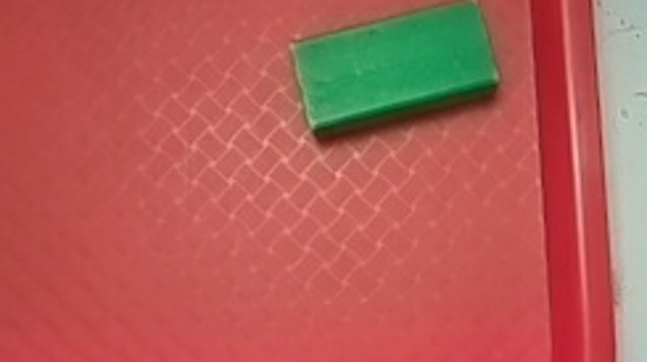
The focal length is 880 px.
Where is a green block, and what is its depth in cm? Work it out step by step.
Pixel: (392, 67)
Edge pixels: (298, 92), (490, 44)
Span in the image = sqrt((490 - 298)^2 + (92 - 44)^2) = 198 px
Physical span ≈ 6.4 cm
Depth = focal length * physical span / span in the image = 880 * 6.4 / 198 = 28.4 cm
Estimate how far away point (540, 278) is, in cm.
28.5
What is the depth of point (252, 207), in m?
0.288
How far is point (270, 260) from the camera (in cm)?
28.7
